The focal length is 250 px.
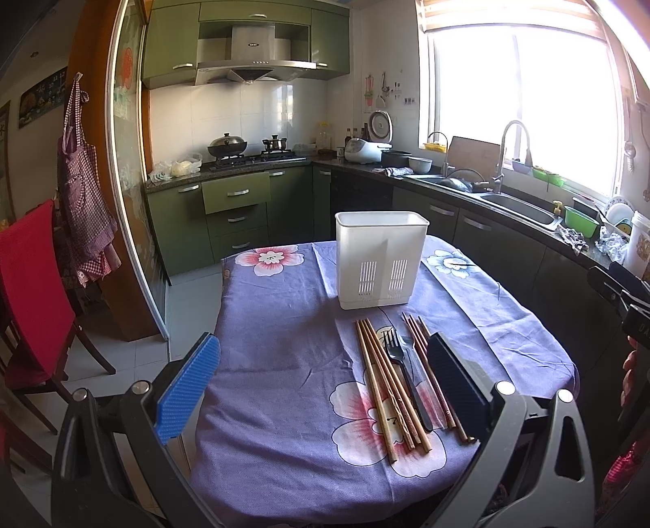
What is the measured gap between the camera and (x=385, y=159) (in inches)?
57.45

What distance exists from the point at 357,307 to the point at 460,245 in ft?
2.44

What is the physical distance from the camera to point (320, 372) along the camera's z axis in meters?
0.32

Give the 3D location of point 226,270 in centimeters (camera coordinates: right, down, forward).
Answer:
(-23.0, 1.0, 56.7)

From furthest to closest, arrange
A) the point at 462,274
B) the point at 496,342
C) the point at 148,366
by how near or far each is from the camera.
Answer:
the point at 148,366 → the point at 462,274 → the point at 496,342

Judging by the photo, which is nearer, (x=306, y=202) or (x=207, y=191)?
(x=207, y=191)

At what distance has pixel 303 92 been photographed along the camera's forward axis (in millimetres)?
2053

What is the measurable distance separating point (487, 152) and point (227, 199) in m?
1.69

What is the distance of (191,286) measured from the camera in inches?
68.09

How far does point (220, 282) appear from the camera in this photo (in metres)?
1.79

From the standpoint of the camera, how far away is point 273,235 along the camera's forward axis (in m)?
2.00

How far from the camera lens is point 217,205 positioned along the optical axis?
1549 mm

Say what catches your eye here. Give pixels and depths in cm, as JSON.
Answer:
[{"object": "tightly packed fork", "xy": [406, 378], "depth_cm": 30.0}]

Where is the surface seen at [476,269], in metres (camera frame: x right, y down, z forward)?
(0.387, 0.009, 0.545)

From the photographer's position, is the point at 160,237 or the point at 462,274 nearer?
the point at 462,274

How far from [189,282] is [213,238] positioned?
0.41 m

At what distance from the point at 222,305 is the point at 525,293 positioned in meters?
0.98

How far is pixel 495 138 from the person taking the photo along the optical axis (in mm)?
1145
